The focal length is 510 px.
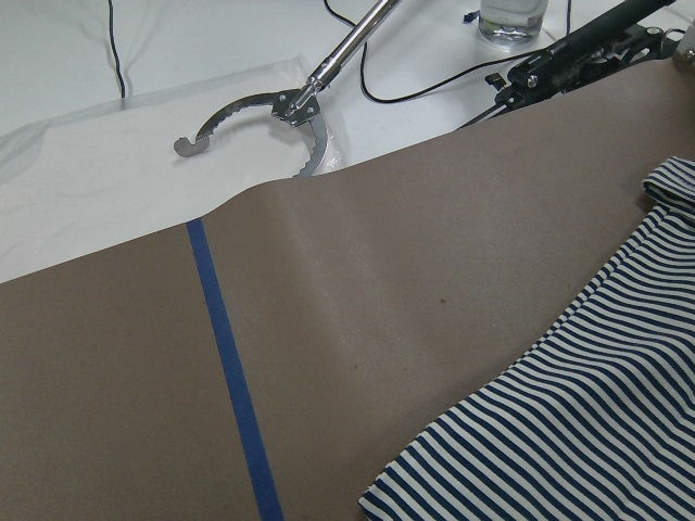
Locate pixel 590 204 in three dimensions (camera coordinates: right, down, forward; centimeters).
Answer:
(14.9, -3.6, 31.1)

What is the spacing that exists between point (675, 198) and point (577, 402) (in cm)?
14.7

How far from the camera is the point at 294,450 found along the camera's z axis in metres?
0.247

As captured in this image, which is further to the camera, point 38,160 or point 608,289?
point 38,160

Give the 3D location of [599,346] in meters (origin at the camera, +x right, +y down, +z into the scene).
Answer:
(0.128, 0.042, 0.256)

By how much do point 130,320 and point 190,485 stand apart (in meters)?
0.102

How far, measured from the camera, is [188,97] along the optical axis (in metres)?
0.550

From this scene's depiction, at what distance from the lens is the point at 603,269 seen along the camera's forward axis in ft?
0.925

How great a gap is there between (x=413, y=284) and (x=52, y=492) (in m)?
0.212

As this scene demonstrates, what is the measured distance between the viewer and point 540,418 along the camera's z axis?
23.5 centimetres

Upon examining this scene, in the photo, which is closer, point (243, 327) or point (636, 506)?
point (636, 506)

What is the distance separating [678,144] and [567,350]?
0.577 ft

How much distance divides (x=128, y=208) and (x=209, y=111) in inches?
5.56

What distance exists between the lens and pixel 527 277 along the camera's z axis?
0.945ft

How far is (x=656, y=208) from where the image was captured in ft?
0.984

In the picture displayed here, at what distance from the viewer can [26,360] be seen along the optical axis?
0.929 feet

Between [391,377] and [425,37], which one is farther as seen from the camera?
[425,37]

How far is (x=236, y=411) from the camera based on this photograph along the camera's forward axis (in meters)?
0.259

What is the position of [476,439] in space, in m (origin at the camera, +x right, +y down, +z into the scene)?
(0.059, 0.081, 0.233)

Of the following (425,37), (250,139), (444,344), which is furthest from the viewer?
(425,37)

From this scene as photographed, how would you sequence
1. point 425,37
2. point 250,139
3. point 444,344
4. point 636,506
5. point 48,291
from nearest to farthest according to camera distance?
point 636,506
point 444,344
point 48,291
point 250,139
point 425,37

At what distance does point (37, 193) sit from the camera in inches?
19.21

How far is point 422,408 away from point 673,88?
294mm
